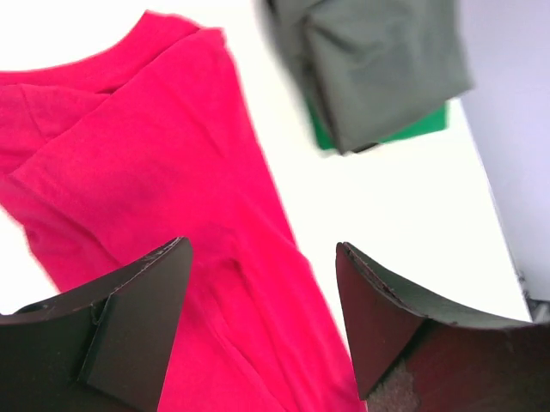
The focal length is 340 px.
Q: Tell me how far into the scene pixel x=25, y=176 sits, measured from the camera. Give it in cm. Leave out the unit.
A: 24.6
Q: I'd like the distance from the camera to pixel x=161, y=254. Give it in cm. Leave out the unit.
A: 12.1
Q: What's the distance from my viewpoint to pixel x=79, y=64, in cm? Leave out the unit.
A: 28.3
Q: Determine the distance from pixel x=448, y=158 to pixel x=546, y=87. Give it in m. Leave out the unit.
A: 0.175
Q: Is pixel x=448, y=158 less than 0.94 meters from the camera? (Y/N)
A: Y.
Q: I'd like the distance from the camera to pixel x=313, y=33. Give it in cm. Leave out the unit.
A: 33.1
